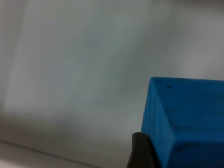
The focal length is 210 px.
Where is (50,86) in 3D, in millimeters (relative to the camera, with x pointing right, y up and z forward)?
(-67, 5, 238)

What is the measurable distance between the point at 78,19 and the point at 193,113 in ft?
0.65

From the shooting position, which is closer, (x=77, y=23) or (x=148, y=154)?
(x=148, y=154)

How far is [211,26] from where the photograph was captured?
0.22 m

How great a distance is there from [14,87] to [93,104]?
0.296ft

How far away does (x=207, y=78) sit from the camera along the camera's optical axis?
0.761ft

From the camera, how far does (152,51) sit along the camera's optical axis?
0.786 feet

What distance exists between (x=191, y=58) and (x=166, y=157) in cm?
18.1

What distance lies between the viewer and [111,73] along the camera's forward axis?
237 mm

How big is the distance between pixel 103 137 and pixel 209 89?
14.5 cm

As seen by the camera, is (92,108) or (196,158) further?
(92,108)

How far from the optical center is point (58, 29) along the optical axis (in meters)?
0.24

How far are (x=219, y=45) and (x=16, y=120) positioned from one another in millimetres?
233

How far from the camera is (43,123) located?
0.23m

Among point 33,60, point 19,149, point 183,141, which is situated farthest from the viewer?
point 33,60

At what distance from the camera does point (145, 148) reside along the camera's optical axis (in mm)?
97

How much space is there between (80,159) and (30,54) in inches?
5.11

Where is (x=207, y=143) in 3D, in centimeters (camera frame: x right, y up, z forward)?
(3.2, -1.8, 7.1)

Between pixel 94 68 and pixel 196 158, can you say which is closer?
pixel 196 158

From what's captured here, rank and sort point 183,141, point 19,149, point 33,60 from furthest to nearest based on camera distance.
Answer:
point 33,60 → point 19,149 → point 183,141

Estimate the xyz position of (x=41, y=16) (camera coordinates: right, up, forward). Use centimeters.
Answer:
(-8.2, 8.6, 25.2)

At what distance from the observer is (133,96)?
23.2cm

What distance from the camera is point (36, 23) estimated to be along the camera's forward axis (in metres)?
0.25
